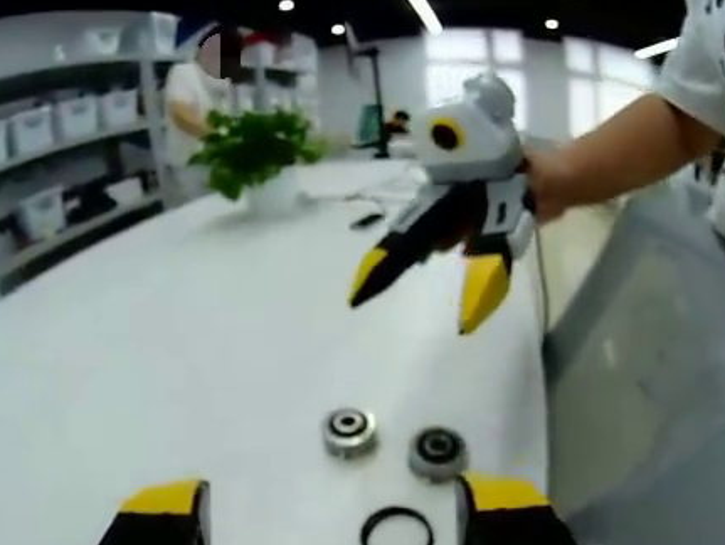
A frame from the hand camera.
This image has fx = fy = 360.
**What's the range from the camera to pixel (256, 95)?**
316 cm

**Estimate the distance from the camera to pixel (523, 409).**
27 cm

**Depth of pixel (399, 515) from the viewer?**
19 cm

**What's the z-distance of pixel (444, 46) from the camera?**
423 cm

**I'm trying to figure out if pixel (229, 456) or pixel (79, 365) is closer to the camera. Which?**
Pixel (229, 456)

**Is distance camera to pixel (387, 389) smaller than 60 cm? (Y/N)**
Y

**Estimate, in the real 3D scene, the distance from pixel (523, 409) to pixel (256, 95).**
366 cm

